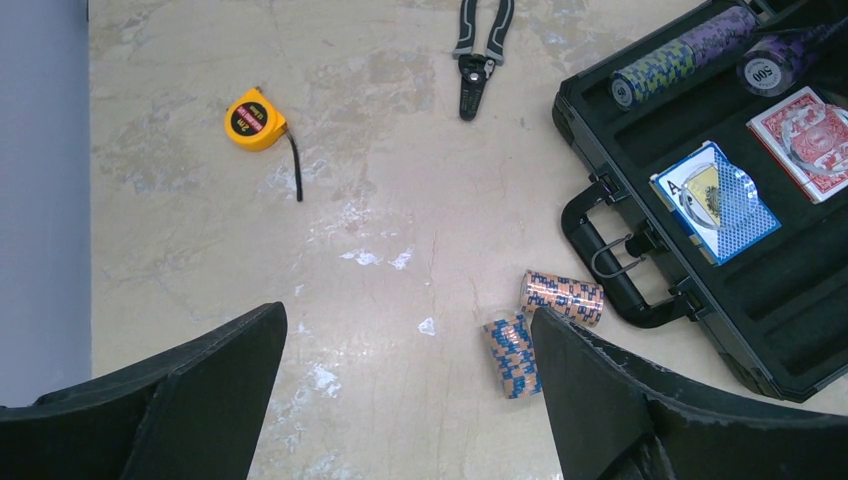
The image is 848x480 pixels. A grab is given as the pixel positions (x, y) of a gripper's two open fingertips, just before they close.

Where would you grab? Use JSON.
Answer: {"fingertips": [[233, 154], [282, 101]]}

